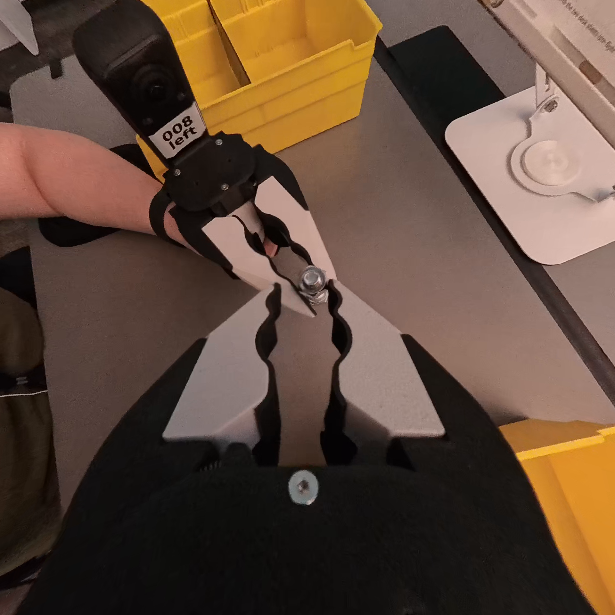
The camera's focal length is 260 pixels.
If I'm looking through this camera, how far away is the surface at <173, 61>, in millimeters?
138 millimeters.

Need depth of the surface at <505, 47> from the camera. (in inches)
I'd estimate 14.6 inches.

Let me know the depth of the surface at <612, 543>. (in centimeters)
That's 20.8 centimeters.

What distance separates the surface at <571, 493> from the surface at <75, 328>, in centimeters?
Somewhere around 56.8 centimeters.

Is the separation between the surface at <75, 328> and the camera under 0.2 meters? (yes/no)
no

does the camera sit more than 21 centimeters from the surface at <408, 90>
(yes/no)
yes

